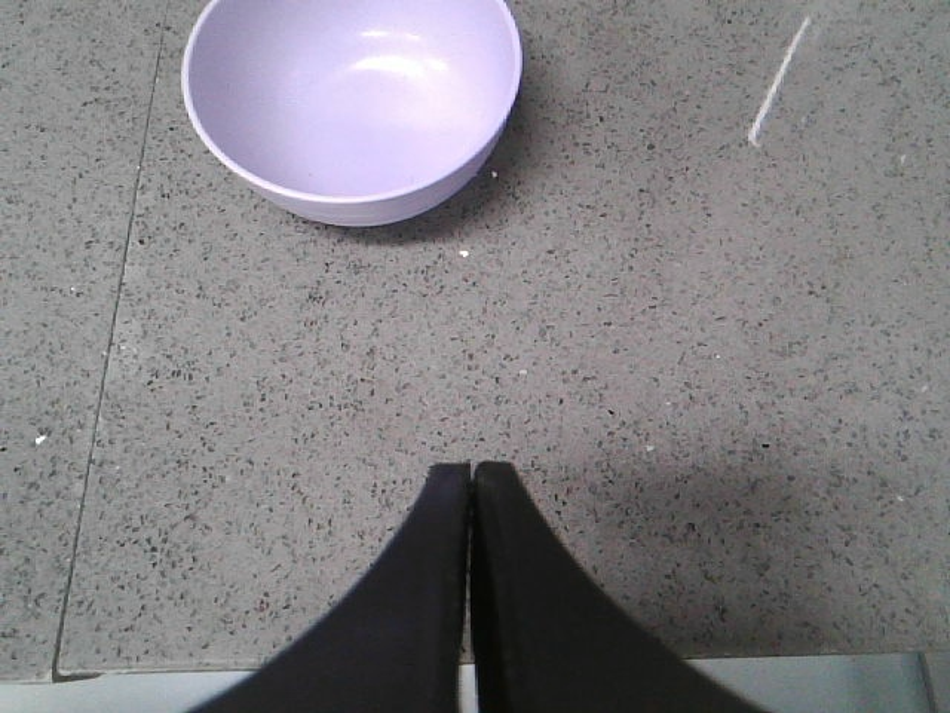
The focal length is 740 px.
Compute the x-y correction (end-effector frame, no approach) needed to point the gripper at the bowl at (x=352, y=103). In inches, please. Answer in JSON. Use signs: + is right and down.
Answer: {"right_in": -2.1, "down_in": -1.9}
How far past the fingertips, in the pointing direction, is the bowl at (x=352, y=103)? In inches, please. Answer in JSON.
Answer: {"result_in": 10.1}
